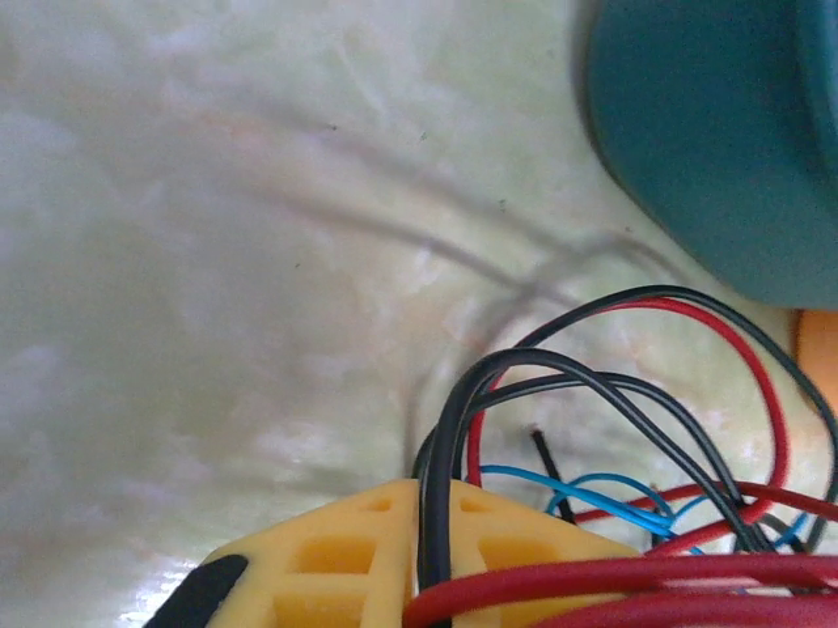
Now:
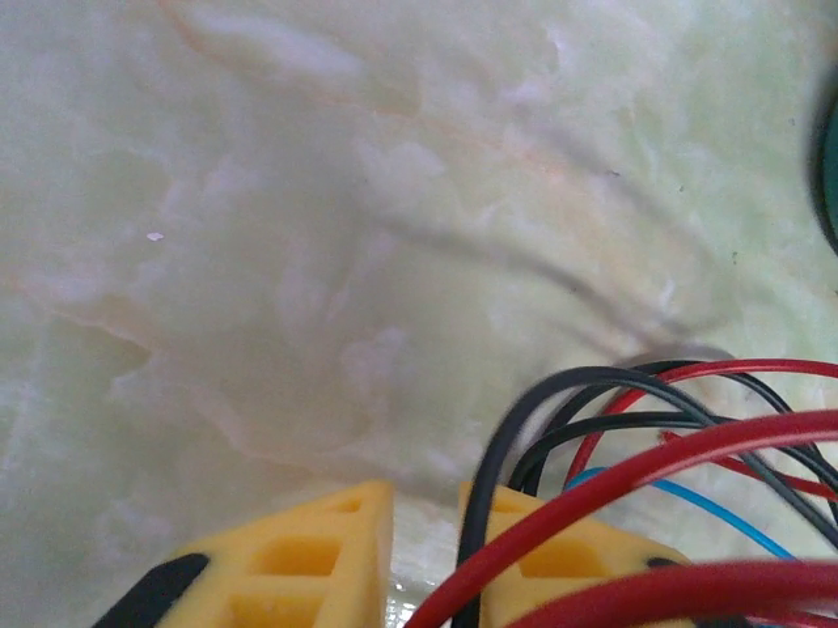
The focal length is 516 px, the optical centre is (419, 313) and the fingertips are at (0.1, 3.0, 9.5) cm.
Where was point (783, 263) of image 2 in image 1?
[562, 206]
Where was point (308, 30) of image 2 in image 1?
out of view
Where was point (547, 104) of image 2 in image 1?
[220, 51]
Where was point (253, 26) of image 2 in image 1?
out of view
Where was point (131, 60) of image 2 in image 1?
out of view
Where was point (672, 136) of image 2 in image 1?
[402, 78]
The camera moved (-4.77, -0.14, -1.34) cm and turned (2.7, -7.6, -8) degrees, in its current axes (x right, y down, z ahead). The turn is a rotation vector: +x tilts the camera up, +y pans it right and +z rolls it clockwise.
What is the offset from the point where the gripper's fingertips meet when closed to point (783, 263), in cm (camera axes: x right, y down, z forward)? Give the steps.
Match in image 1: (562, 206)
Lens distortion: small
With the camera's turn undone = (562, 206) rotated by (-2.7, 7.6, 8) degrees = (650, 253)
Shift in x = 650 − 783 = -133 px
Pixels from centre = 650 − 419 = 231 px
Depth = (focal length × move right − pixels from centre × move ahead) ÷ shift = (516 × (-4.77) − 231 × (-1.34)) ÷ (-133) = (-2461.32 − (-309.54)) ÷ (-133) = -2151.78 ÷ (-133) = 16.2 cm
Right of the camera ≈ 11.6 cm
Down from the camera ≈ -1.6 cm
Offset = (right, down, depth) − fingertips = (11.6, -1.6, 16.2) − (0.1, 3.0, 9.5) = (11.5, -4.6, 6.7) cm
Between the fingers? no
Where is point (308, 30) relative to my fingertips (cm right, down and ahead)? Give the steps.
Match in image 1: out of view, so can't triangulate
Depth ≈ 9.6 cm
Right of the camera = (x − centre x) × depth ÷ focal length = (308 − 419) × 9.6 ÷ 516 = -2.1 cm
Down from the camera = (y − centre y) × depth ÷ focal length = (30 − 313) × 9.6 ÷ 516 = -5.3 cm
Offset = (right, down, depth) − fingertips = (-2.1, -5.3, 9.6) − (0.1, 3.0, 9.5) = (-2.2, -8.3, 0.1) cm
Between the fingers? no
